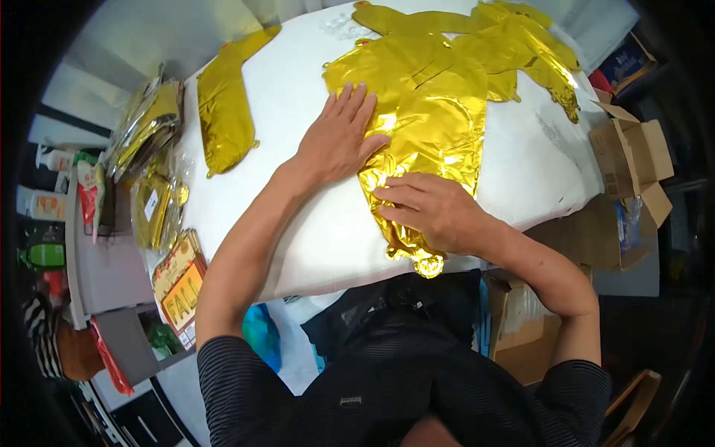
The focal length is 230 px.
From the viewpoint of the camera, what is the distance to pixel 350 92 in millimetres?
316

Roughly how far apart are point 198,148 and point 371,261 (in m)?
0.410

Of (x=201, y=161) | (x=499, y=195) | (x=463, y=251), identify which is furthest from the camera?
(x=201, y=161)

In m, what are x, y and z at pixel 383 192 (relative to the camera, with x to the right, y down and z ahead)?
(0.024, -0.061, 0.304)

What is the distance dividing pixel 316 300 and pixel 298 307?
0.171ft

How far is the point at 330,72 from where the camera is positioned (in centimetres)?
32.0

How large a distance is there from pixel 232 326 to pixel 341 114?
0.332 metres

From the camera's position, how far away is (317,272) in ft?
1.072

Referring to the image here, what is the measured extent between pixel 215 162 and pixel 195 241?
0.494 feet

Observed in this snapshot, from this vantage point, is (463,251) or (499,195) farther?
(499,195)

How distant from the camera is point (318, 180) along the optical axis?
28.4cm

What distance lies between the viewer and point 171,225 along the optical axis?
33.5cm

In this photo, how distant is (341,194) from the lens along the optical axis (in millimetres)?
322

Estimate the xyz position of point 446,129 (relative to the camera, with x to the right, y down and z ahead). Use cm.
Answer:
(12.5, -16.7, 31.2)

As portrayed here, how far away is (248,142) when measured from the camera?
33.2cm

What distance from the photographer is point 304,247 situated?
0.326 meters

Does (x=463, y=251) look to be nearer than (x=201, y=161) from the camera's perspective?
Yes

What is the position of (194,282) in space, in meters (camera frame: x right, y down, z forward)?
(-0.317, 0.084, 0.333)

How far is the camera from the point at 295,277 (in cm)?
32.9

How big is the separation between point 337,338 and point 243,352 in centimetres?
29.2

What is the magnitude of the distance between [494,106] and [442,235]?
10.31 inches

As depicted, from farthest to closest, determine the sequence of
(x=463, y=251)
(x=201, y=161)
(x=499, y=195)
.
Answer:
(x=201, y=161), (x=499, y=195), (x=463, y=251)
